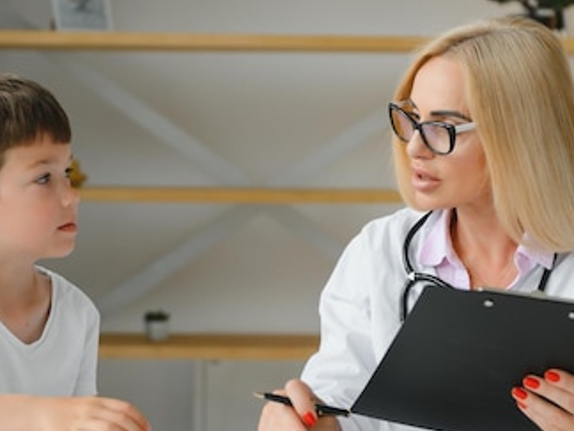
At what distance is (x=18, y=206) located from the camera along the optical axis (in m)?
1.92

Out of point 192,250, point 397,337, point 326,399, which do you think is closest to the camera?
point 397,337

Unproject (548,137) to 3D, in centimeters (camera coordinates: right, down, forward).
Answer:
(32, -10, 185)

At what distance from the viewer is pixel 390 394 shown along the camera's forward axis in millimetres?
1600

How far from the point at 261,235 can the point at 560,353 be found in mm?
2439

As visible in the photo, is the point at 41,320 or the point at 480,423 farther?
the point at 41,320

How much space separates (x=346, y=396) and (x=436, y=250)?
8.9 inches

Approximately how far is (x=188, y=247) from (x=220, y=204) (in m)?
0.21

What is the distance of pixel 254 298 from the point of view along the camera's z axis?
3959 mm

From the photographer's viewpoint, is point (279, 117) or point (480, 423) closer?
point (480, 423)

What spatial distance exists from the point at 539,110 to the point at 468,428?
432 millimetres

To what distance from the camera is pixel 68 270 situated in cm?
392

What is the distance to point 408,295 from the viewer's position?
6.22ft

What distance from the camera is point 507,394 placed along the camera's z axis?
5.22 feet

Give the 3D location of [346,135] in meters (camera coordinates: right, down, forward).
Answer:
(0.15, -0.20, 3.76)

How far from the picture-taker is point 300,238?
3.90 m

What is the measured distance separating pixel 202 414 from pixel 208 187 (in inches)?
23.4

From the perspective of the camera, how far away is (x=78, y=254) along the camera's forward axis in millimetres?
3933

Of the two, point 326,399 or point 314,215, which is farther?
point 314,215

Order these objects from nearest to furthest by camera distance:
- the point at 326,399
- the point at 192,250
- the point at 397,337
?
the point at 397,337 → the point at 326,399 → the point at 192,250

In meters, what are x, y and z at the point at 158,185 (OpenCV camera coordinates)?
(-0.34, -0.08, 3.92)

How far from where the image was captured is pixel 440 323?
150 centimetres

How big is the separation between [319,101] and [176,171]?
422 mm
